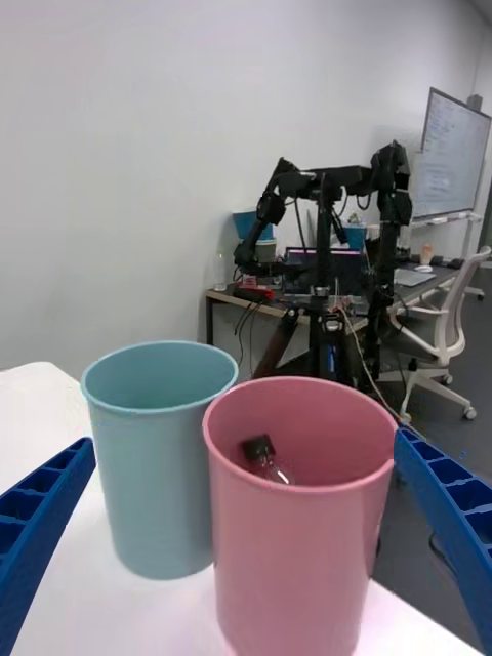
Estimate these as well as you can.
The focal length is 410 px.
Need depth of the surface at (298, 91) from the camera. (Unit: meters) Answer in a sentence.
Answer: The distance from the camera to the surface at (298, 91) is 2.155 m.
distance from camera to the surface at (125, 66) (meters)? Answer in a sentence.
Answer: The surface at (125, 66) lies at roughly 1.446 m from the camera.
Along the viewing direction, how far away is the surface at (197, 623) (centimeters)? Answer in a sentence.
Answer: The surface at (197, 623) appears at a camera distance of 39.7 cm.
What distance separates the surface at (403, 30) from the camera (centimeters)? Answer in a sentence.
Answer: The surface at (403, 30) lies at roughly 278.5 cm from the camera.
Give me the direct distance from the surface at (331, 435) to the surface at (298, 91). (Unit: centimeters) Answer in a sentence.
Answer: In the real scene, the surface at (331, 435) and the surface at (298, 91) are separated by 224.8 cm, point to point.
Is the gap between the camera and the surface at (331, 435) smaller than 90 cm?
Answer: Yes.
